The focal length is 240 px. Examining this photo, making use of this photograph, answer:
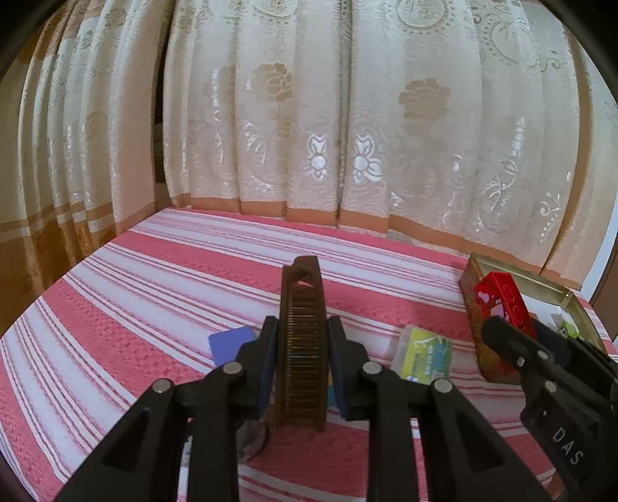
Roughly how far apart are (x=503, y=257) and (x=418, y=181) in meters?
0.255

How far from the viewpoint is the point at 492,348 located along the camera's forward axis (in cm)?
9.5

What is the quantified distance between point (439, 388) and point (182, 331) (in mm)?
214

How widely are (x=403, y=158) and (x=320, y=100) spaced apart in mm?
171

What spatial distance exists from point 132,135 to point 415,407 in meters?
0.529

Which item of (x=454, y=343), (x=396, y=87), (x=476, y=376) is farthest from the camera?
(x=396, y=87)

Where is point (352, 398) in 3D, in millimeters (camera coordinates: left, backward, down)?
(-17, -69, 45)

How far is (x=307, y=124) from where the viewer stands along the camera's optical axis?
324 millimetres

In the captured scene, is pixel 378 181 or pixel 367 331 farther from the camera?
pixel 378 181

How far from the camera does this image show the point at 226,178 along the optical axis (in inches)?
16.47

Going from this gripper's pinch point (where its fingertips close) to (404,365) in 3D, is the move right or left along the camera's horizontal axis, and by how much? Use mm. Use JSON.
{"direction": "right", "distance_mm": 79}

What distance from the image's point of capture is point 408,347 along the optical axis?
0.174 metres

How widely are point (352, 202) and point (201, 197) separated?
30.8cm

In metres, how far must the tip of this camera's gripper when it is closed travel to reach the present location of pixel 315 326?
0.018

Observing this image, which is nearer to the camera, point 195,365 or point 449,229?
point 195,365

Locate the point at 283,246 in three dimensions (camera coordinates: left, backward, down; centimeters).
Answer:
(2.8, -35.4, -2.7)

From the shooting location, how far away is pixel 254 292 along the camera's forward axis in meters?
0.260

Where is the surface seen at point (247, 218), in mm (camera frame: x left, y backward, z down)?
(105, -434, -86)

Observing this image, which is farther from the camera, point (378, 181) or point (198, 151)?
point (198, 151)

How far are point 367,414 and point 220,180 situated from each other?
0.453 metres

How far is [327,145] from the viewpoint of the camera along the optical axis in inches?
13.42

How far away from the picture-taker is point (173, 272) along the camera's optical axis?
0.276 metres

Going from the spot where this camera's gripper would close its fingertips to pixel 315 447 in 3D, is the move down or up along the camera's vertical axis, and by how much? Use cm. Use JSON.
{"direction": "down", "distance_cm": 8.9}

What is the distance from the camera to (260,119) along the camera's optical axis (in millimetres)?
349

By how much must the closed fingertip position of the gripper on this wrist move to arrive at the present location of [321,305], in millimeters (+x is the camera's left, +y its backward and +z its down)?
(-10, 8, -13)

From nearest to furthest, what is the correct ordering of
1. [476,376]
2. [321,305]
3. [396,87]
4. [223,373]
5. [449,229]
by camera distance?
[223,373]
[321,305]
[476,376]
[396,87]
[449,229]

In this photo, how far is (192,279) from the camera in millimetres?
269
